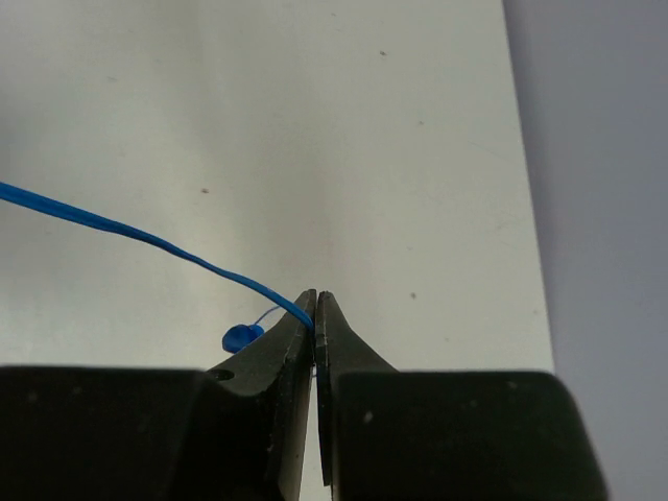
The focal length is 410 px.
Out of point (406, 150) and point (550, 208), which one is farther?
point (550, 208)

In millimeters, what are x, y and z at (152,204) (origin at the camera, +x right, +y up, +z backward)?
(-165, 48, -369)

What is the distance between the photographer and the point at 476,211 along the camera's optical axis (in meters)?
0.529

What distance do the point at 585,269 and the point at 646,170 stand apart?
138mm

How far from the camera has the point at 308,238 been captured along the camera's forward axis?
17.02 inches

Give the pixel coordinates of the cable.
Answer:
(137,235)

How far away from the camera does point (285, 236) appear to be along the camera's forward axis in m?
0.422

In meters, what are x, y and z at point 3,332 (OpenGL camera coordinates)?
(-0.263, -0.060, -0.322)

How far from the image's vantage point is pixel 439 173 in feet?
1.660

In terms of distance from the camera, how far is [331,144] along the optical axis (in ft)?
1.460

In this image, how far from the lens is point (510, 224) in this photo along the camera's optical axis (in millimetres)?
555

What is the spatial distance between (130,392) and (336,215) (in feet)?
1.367

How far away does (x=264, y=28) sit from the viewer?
0.416 meters

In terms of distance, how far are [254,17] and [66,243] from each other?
0.926 ft

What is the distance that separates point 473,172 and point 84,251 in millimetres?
447

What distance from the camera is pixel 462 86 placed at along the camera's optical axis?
52.5 cm

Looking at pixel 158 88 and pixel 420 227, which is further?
pixel 420 227

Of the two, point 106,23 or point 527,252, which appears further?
point 527,252
